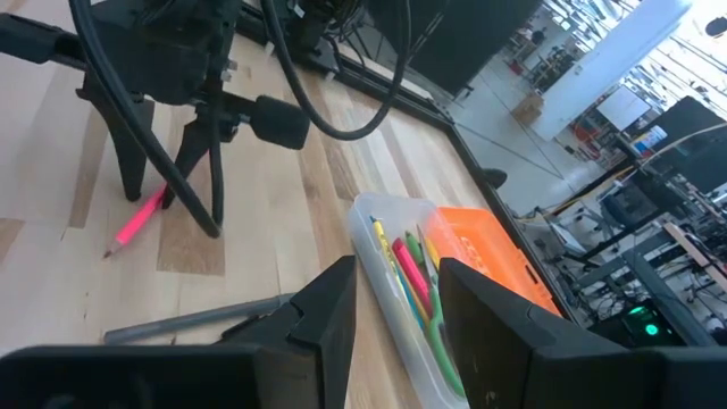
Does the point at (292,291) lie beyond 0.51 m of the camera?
no
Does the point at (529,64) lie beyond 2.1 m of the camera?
yes
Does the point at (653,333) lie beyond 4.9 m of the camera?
no
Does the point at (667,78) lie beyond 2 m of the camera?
yes
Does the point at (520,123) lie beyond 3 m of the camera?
yes
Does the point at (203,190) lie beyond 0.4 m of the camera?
no
